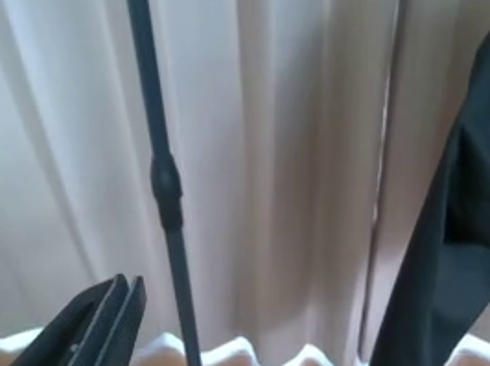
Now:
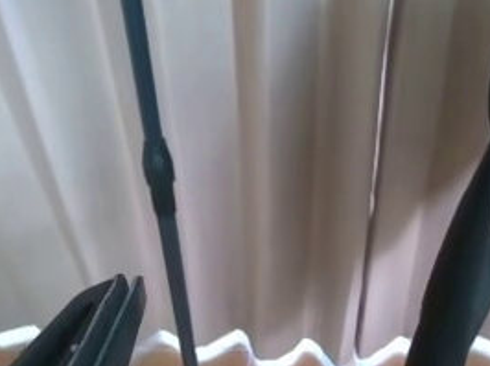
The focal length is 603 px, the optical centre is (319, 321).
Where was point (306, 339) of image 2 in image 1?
[309, 345]
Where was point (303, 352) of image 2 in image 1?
[306, 358]
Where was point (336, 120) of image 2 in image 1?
[339, 131]
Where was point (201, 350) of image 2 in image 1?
[206, 355]
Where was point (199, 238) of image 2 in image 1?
[204, 245]
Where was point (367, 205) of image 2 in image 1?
[370, 215]
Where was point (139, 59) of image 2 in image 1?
[149, 83]
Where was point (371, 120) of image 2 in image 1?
[374, 131]
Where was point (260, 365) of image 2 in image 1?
out of view
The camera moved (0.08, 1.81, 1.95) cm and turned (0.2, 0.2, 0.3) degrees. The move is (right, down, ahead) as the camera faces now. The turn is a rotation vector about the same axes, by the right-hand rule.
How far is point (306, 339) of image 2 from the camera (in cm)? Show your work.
Match in image 1: (309, 345)
Lens distortion: small
Without the rotation = (309, 345) rotated by (-0.2, -0.2, -0.3) degrees = (307, 347)
Shift in y = 347 - 339 = 8 px, too small to triangulate
Depth by eye ~ 157.7 cm
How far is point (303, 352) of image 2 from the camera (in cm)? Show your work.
Match in image 1: (306, 358)
Lens distortion: small
Without the rotation = (306, 358) rotated by (-0.2, -0.2, -0.3) degrees = (304, 360)
Shift in y = 360 - 352 = 8 px, too small to triangulate
Depth by eye ~ 161.0 cm
